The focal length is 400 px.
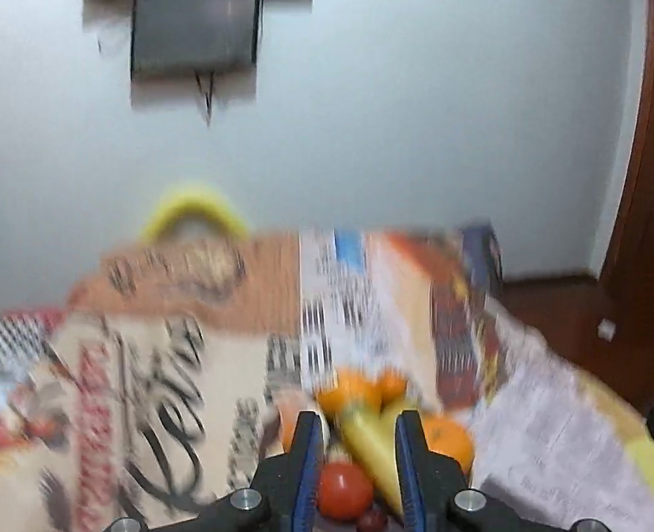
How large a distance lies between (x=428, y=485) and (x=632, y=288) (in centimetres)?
231.8

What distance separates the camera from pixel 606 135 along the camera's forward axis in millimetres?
1671

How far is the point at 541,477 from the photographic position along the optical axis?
31.0cm

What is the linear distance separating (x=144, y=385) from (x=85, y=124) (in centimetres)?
110.8

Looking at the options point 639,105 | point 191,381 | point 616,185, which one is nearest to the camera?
point 191,381

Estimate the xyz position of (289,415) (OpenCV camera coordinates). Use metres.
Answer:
(-0.037, 0.139, 0.357)

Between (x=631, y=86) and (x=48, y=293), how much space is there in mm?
2876

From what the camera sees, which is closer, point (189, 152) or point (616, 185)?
point (189, 152)

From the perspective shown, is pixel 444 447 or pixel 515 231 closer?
pixel 444 447

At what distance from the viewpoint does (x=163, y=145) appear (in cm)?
122.2

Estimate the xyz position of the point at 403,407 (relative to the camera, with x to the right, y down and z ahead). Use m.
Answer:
(0.073, 0.136, 0.364)

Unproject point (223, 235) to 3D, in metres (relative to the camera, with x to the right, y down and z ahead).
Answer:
(-0.364, -0.113, 1.385)

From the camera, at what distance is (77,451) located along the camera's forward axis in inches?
11.67

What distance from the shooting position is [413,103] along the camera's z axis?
1.386m

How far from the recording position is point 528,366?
46.6cm

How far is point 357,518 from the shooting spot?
0.264 metres

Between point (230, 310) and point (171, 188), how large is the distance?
2.946 ft

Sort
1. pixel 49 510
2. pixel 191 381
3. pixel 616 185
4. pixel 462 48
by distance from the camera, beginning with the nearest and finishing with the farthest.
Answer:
pixel 49 510, pixel 191 381, pixel 462 48, pixel 616 185

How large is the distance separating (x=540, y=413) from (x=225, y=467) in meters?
0.344

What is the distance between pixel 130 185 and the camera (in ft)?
4.058

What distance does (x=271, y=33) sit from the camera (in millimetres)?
1161

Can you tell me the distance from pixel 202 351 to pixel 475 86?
144.6 cm

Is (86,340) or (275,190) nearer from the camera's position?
(86,340)
